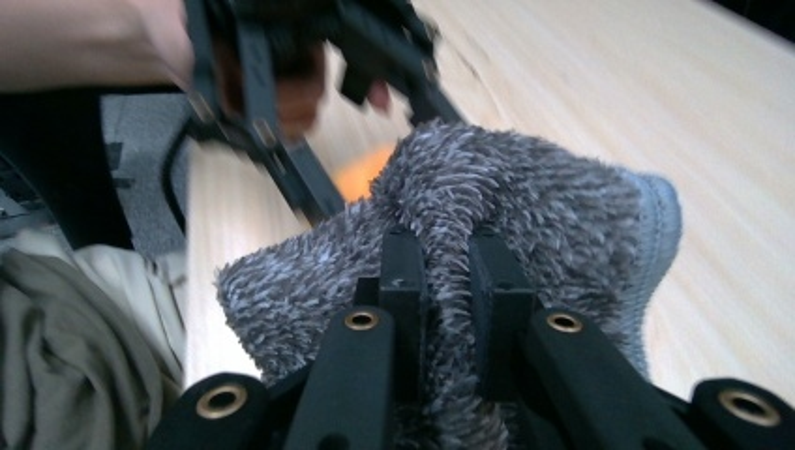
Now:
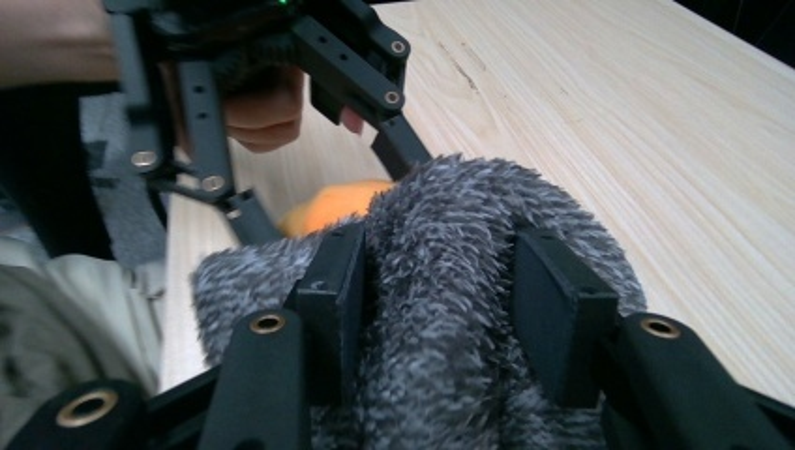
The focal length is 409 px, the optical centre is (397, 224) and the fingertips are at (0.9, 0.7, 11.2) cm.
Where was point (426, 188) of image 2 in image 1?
[413, 160]
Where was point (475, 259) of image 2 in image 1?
[468, 221]
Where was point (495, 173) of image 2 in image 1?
[477, 135]
